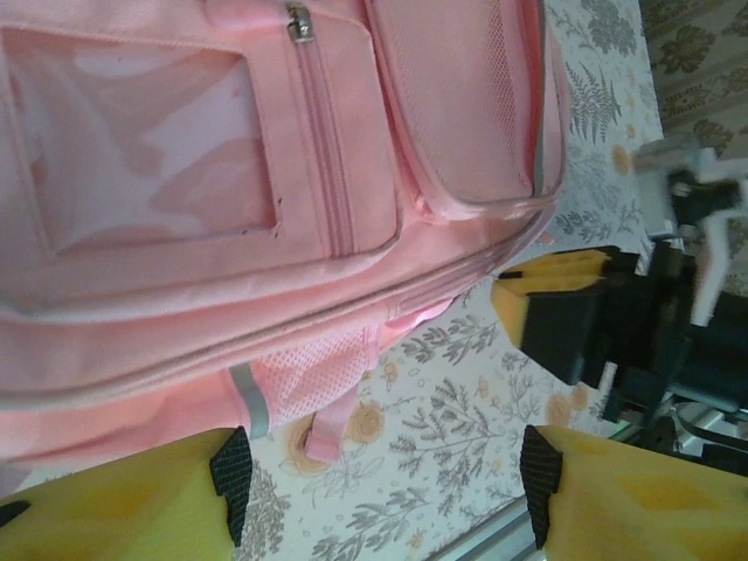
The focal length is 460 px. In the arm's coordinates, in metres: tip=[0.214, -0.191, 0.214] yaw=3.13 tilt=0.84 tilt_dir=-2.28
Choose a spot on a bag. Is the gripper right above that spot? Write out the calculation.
Bag: pixel (293, 175)
Going straight down, the gripper lands at: (216, 400)
Offset right in the picture: about 0.014 m
Offset up in the picture: about 0.089 m
Picture right, in the arm's axes = (cos(yaw), sin(yaw)) = (cos(3.13), sin(3.13)) = (-1.000, 0.012)
Picture up, in the arm's axes = (-sin(yaw), cos(yaw)) = (-0.012, -1.000)
Move = offset right * picture right + offset up * picture up = 0.014 * (-1.000, 0.012) + 0.089 * (-0.012, -1.000) = (-0.015, -0.089) m
Target = tip + move = (0.214, -0.191) + (-0.015, -0.089) = (0.199, -0.280) m
Length of the move = sqrt((-0.015)^2 + (-0.089)^2) = 0.090 m
Lined up (within 0.02 m)? 0.090 >= 0.02, so no
